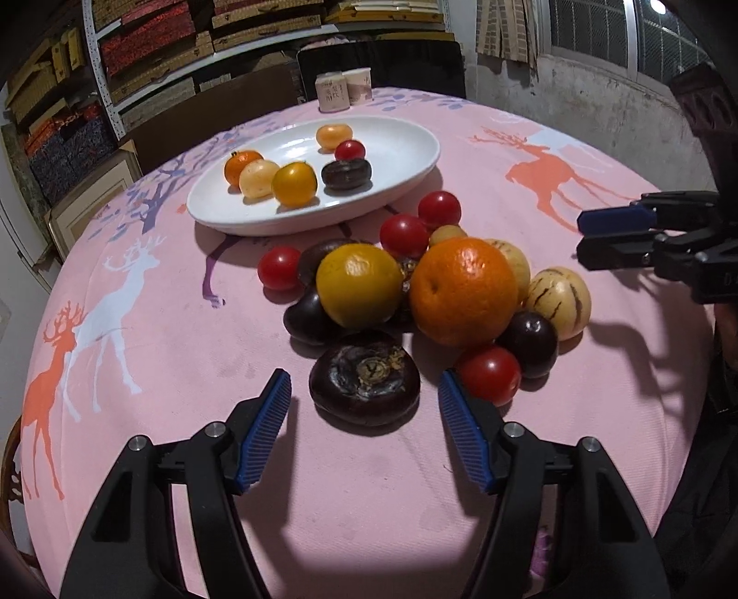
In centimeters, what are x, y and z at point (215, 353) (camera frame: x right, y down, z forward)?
(-8.9, 3.0, 15.2)

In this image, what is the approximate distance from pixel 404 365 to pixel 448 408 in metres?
0.027

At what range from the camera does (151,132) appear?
2.797ft

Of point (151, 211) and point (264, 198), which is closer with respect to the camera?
point (264, 198)

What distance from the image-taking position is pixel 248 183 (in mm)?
229

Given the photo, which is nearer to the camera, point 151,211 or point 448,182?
point 448,182

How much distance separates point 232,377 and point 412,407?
96mm

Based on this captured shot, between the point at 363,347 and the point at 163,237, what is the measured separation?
0.919 ft

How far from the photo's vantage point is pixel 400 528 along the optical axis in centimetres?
8.4

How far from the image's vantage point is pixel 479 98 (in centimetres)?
134.5

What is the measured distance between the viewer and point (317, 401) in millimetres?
114

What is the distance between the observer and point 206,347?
6.10 inches

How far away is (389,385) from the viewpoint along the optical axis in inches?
4.36

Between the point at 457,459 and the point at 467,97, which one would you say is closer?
the point at 457,459

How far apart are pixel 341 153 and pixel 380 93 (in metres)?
0.515

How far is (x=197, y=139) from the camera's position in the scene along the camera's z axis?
1.004 m

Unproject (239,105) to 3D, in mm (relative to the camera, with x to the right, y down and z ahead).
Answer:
(-596, -939, 1005)

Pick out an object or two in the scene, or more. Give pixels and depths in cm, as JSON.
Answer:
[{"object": "pale yellow fruit", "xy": [258, 179], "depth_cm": 23.0}, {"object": "yellow-orange fruit", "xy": [360, 286], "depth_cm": 11.1}, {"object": "striped pale fruit", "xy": [559, 302], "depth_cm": 11.5}, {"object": "dark purple fruit", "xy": [365, 378], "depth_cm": 11.3}, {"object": "cherry tomato", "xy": [349, 150], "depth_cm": 25.4}, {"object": "dark flat fruit", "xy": [346, 174], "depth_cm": 21.8}]
